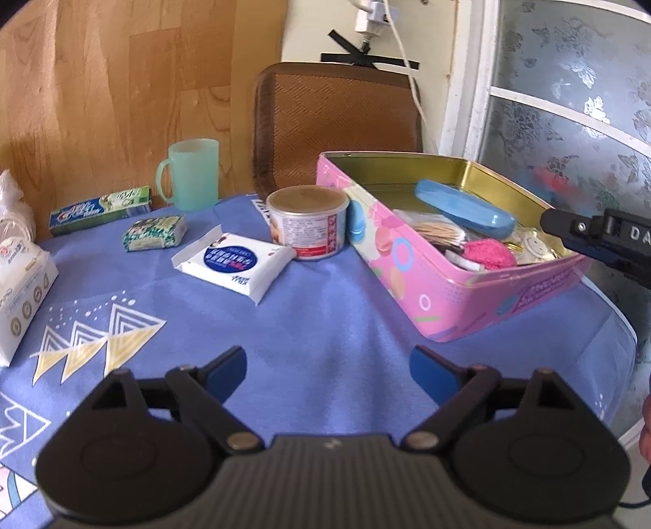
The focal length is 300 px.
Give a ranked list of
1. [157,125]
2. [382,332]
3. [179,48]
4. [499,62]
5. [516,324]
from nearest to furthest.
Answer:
[382,332] < [516,324] < [179,48] < [157,125] < [499,62]

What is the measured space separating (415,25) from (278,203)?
0.55m

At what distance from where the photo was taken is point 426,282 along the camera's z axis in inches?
8.72

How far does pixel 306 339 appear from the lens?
22.4cm

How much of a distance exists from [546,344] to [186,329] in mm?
323

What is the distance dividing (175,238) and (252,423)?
23.9 cm

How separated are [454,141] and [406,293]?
1.890 ft

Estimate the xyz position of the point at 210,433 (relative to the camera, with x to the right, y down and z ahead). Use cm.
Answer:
(-2.8, 3.6, 6.0)

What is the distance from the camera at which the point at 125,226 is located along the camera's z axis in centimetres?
36.6

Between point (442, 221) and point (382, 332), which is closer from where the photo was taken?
point (382, 332)

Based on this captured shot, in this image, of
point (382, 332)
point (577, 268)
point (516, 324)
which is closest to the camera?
point (382, 332)

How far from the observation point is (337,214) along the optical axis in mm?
293

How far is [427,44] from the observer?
503 mm

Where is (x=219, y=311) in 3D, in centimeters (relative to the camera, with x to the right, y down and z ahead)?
(-9.5, 2.7, 24.1)

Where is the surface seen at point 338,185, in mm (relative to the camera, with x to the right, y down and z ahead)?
(7, -109, 342)

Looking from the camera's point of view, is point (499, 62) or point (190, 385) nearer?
point (190, 385)

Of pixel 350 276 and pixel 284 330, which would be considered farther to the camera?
pixel 350 276

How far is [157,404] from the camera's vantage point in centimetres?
8.1

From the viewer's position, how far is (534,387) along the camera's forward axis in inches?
2.87

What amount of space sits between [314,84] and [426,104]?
0.29 m

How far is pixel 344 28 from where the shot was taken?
425 millimetres

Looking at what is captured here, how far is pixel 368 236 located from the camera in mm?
294

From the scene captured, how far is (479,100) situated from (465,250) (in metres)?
0.54
